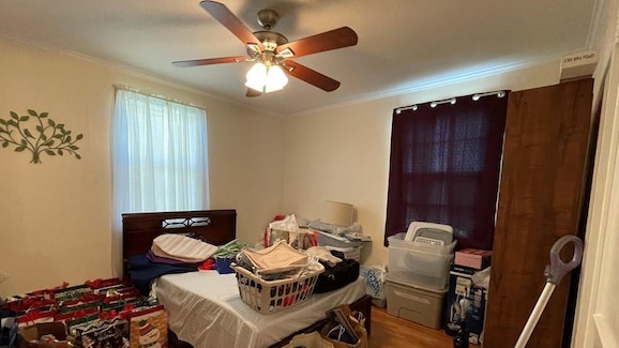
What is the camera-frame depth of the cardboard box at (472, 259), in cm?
253.5
